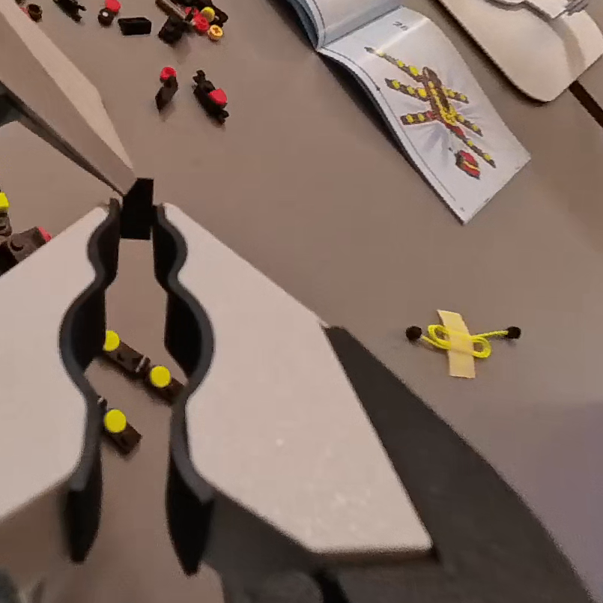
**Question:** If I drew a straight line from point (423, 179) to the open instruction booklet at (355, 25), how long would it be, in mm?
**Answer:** 108 millimetres.

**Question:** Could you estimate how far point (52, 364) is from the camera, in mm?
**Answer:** 81 millimetres.

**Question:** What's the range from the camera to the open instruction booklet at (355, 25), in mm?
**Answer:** 387 millimetres.

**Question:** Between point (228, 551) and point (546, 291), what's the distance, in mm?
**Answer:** 356 millimetres.

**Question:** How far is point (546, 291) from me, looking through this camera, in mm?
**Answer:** 400 millimetres.

